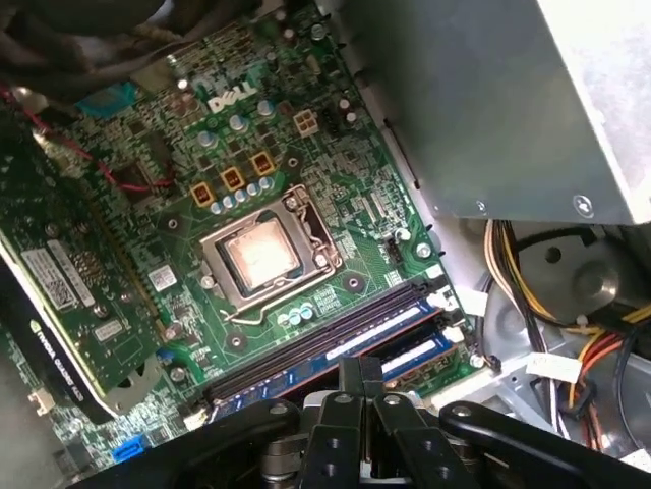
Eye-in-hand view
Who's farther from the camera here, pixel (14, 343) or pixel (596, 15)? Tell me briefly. The farther one is pixel (14, 343).
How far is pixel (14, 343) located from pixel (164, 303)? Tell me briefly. Best guess: 9 cm.
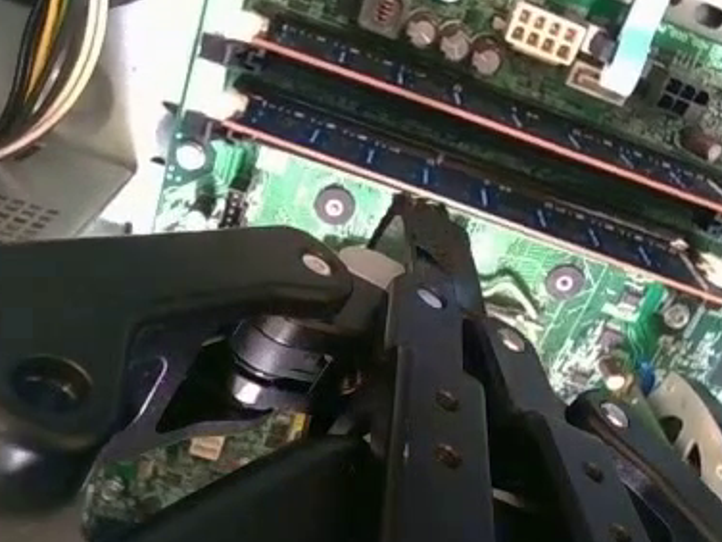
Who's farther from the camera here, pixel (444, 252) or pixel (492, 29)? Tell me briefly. The farther one is pixel (492, 29).
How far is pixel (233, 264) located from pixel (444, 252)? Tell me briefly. Best guess: 5 cm.
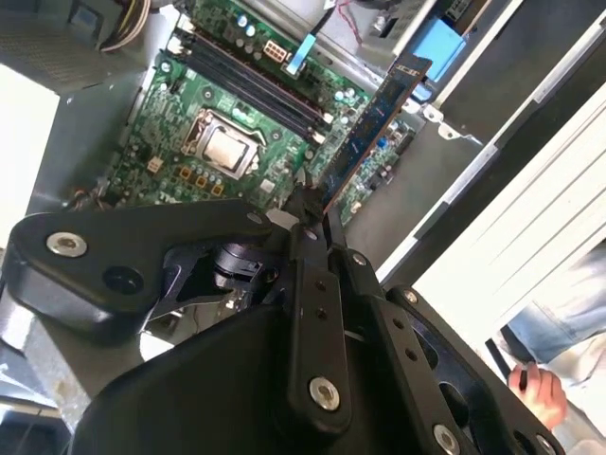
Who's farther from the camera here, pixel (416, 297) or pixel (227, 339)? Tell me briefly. The farther one is pixel (416, 297).
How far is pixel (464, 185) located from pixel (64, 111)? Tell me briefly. Best guess: 26 cm.
